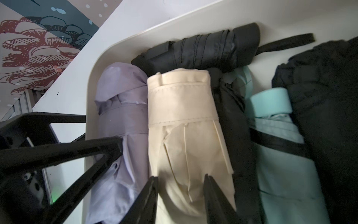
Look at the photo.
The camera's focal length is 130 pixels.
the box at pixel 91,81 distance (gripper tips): 7 inches.
